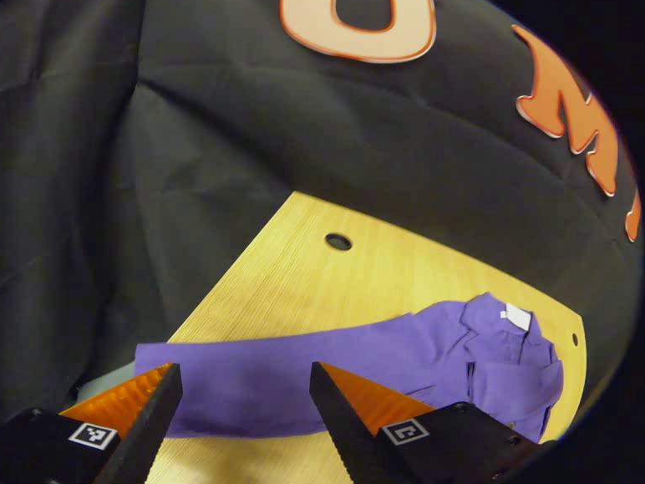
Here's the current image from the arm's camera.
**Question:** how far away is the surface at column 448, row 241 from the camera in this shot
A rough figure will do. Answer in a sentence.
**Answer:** In camera coordinates, the surface at column 448, row 241 has a depth of 0.62 meters.

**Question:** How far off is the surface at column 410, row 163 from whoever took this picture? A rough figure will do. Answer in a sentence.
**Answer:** The surface at column 410, row 163 is at a depth of 0.51 meters.

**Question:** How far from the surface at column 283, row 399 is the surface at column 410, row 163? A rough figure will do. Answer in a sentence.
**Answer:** The direct distance between the surface at column 410, row 163 and the surface at column 283, row 399 works out to 0.51 meters.

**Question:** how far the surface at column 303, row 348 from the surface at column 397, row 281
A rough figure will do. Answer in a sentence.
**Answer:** The distance separating the surface at column 303, row 348 and the surface at column 397, row 281 is roughly 0.25 meters.

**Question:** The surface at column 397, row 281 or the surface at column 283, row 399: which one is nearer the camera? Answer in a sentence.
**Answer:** For the surface at column 397, row 281 versus the surface at column 283, row 399, closer to the camera is the surface at column 283, row 399.

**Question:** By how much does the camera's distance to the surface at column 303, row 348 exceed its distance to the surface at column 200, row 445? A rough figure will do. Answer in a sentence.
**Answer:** Along the optical axis, the surface at column 303, row 348 lies beyond the surface at column 200, row 445 by 0.14 meters.

